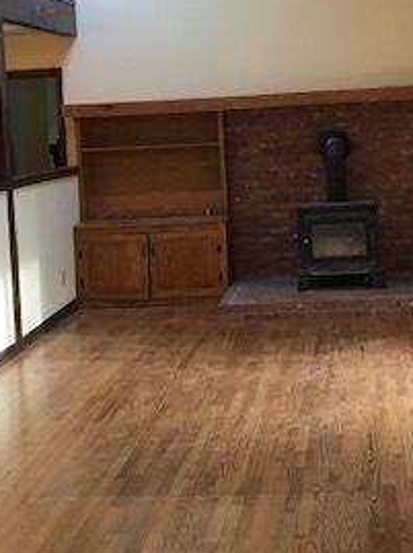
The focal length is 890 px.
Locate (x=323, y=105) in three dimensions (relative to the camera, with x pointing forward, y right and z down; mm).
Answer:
(7505, 1004, -1460)

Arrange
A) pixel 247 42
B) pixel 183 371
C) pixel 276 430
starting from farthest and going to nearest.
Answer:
pixel 247 42
pixel 183 371
pixel 276 430

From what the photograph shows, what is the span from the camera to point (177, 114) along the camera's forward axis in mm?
7709

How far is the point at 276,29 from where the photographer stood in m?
7.49

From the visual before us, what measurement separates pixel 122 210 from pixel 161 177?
1.47 ft

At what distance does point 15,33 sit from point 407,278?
3.97 m

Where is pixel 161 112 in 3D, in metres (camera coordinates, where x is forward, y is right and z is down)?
(7.55, -0.39, -1.40)

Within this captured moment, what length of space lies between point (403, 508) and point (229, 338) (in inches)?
117

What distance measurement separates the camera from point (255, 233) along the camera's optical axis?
7831 mm

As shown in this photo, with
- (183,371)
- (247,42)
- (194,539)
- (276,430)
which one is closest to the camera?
(194,539)

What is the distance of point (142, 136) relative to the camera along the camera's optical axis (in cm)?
788

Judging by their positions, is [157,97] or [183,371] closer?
[183,371]

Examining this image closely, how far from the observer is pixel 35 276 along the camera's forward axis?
676 centimetres

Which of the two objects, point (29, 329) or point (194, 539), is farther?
point (29, 329)

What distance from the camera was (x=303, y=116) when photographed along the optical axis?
757 centimetres

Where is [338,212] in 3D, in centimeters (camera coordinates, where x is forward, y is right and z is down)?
(712, 106, -51)

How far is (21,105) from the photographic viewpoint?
27.1 ft

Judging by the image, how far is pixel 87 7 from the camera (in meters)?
7.67

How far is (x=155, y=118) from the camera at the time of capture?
7.86 meters

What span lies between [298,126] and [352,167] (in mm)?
583

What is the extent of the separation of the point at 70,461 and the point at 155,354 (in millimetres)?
1873

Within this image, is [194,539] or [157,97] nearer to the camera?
[194,539]

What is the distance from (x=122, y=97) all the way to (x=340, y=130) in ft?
6.34
